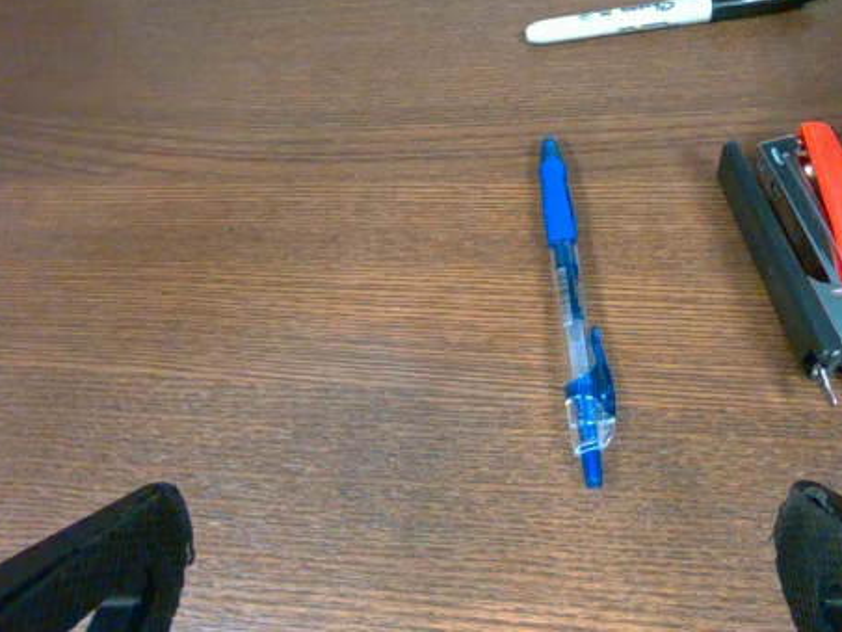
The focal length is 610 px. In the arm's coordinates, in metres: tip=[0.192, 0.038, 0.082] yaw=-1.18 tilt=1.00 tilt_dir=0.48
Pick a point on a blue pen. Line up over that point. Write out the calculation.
Blue pen: pixel (590, 398)
Spot straight below the gripper: (534, 580)
Error right in the image ≈ 0.020 m
Error up in the image ≈ 0.051 m
Image right, in the arm's axes = (cos(yaw), sin(yaw)) = (cos(-1.18), sin(-1.18)) = (0.381, -0.925)
Image up, in the arm's axes = (-sin(yaw), cos(yaw)) = (0.925, 0.381)
Move = error right × image right + error up × image up = 0.020 × (0.381, -0.925) + 0.051 × (0.925, 0.381) = (0.055, 0.001) m
Goal = tip + move = (0.192, 0.038) + (0.055, 0.001) = (0.247, 0.039) m
Length of the move = √(0.055² + 0.001²) = 0.055 m
Lined up to begin with (within 0.02 m)? 0.055 ≥ 0.02, so no
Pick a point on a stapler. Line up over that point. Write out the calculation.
Stapler: pixel (800, 205)
Spot straight below the gripper: (534, 580)
Error right in the image ≈ 0.098 m
Error up in the image ≈ 0.114 m
Image right, in the arm's axes = (cos(yaw), sin(yaw)) = (cos(-1.18), sin(-1.18)) = (0.381, -0.925)
Image up, in the arm's axes = (-sin(yaw), cos(yaw)) = (0.925, 0.381)
Move = error right × image right + error up × image up = 0.098 × (0.381, -0.925) + 0.114 × (0.925, 0.381) = (0.143, -0.047) m
Goal = tip + move = (0.192, 0.038) + (0.143, -0.047) = (0.335, -0.009) m
Length of the move = √(0.143² + (-0.047)²) = 0.151 m
Lined up to begin with (within 0.02 m)? 0.151 ≥ 0.02, so no
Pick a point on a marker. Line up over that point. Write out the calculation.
Marker: pixel (709, 8)
Spot straight below the gripper: (534, 580)
Error right in the image ≈ 0.091 m
Error up in the image ≈ 0.239 m
Image right, in the arm's axes = (cos(yaw), sin(yaw)) = (cos(-1.18), sin(-1.18)) = (0.381, -0.925)
Image up, in the arm's axes = (-sin(yaw), cos(yaw)) = (0.925, 0.381)
Move = error right × image right + error up × image up = 0.091 × (0.381, -0.925) + 0.239 × (0.925, 0.381) = (0.256, 0.007) m
Goal = tip + move = (0.192, 0.038) + (0.256, 0.007) = (0.448, 0.045) m
Length of the move = √(0.256² + 0.007²) = 0.256 m
Lined up to begin with (within 0.02 m)? 0.256 ≥ 0.02, so no
